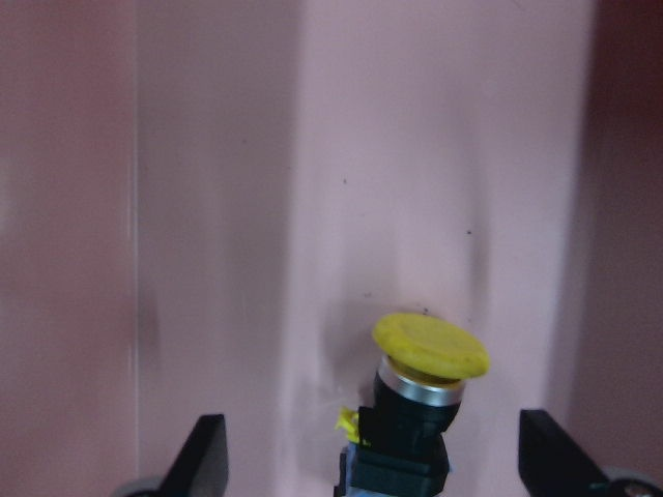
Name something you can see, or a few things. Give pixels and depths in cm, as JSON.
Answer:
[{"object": "button", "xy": [421, 404], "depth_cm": 15.0}]

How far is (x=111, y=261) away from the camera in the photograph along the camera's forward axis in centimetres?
16.3

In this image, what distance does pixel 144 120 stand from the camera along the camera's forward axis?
16.8 centimetres

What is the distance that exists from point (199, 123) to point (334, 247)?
64 mm

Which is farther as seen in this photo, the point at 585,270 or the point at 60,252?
the point at 585,270

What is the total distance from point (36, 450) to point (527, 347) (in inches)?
6.39

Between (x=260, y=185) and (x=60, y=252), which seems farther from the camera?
(x=260, y=185)

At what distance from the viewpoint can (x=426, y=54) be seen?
6.45 inches

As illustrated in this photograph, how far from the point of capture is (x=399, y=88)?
0.17m

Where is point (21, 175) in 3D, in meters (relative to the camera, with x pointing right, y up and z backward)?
(-0.077, 0.019, -0.119)

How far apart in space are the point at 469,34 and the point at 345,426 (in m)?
0.14

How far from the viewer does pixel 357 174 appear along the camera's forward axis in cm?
17.1

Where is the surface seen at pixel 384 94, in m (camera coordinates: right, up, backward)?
(0.018, 0.054, -0.166)

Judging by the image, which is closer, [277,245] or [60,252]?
[60,252]

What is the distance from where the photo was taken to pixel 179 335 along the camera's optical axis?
0.592 feet

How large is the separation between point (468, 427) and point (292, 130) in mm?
129

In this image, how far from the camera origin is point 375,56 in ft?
0.54

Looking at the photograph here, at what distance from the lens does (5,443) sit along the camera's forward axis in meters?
0.12
